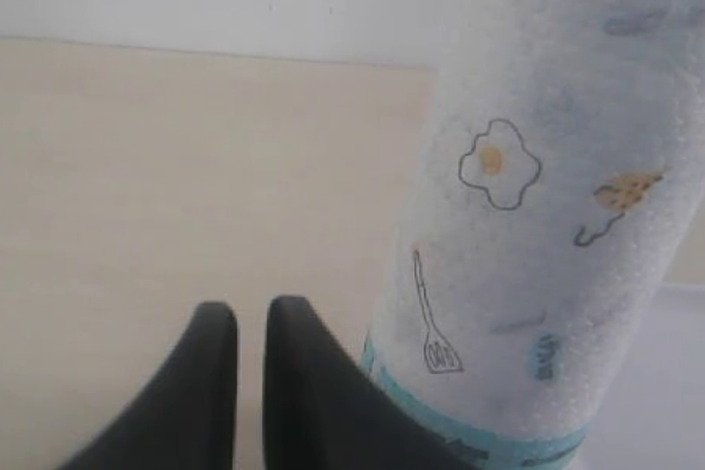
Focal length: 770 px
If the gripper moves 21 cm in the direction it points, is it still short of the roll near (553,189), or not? no
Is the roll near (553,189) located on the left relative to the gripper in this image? no
